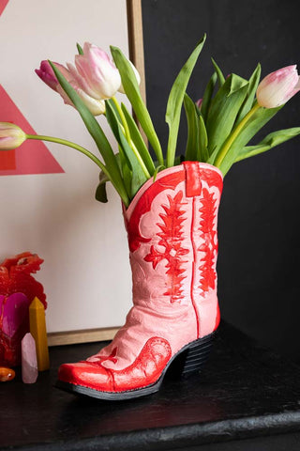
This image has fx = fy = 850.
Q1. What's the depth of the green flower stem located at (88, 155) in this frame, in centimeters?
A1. 97.3 cm.

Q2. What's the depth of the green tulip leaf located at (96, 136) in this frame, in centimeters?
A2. 93.1 cm.

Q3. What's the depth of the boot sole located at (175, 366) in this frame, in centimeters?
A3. 94.0 cm.

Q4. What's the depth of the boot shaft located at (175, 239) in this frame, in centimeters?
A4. 91.5 cm.

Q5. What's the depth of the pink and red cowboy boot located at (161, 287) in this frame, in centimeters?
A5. 91.6 cm.

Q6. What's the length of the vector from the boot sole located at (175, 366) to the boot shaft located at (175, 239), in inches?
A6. 5.7 in.

